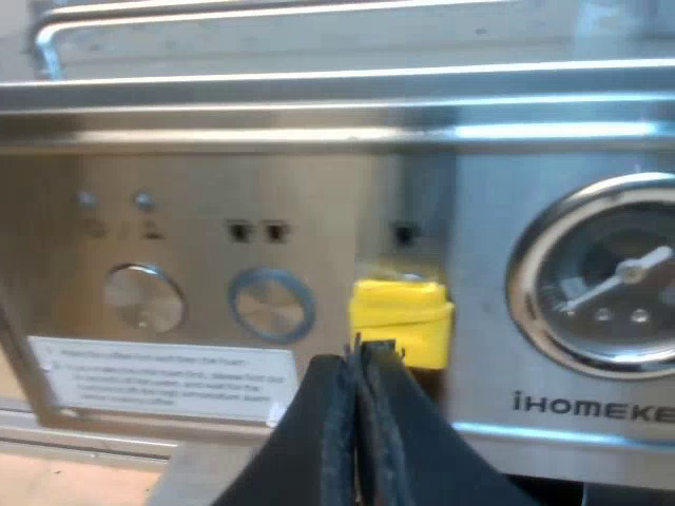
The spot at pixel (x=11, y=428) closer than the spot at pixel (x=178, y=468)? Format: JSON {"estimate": false}
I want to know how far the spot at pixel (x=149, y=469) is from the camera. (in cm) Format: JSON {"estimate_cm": 46.8}
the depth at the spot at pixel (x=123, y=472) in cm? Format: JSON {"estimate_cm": 46.8}
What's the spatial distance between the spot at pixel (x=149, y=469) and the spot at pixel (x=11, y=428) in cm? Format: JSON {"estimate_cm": 12.5}
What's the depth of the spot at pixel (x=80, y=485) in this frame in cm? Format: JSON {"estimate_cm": 46.3}
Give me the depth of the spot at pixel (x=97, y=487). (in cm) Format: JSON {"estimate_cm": 46.0}
